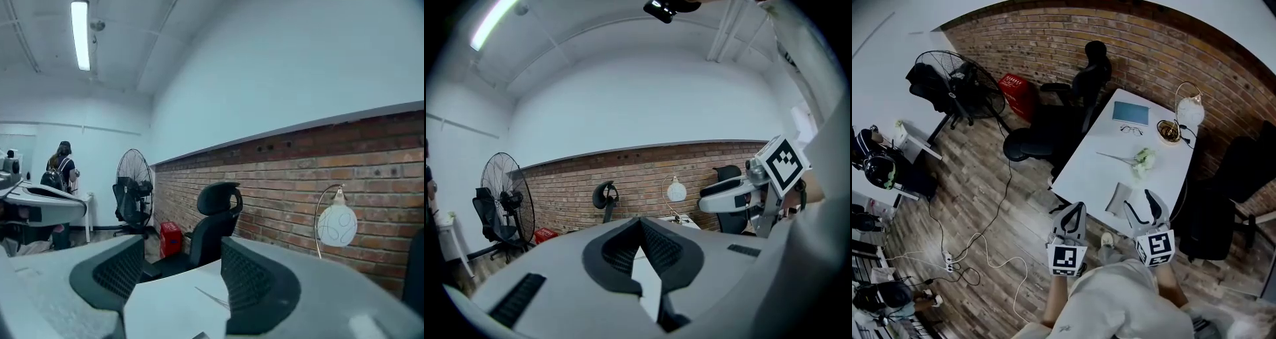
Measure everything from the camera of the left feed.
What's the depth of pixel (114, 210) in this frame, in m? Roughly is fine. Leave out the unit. 2.12
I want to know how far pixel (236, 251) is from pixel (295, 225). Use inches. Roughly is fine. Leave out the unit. 31
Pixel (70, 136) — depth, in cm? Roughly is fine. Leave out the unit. 161
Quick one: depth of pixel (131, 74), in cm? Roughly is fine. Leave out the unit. 200
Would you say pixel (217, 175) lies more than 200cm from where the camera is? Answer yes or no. No.
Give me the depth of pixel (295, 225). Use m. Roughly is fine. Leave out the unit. 0.67
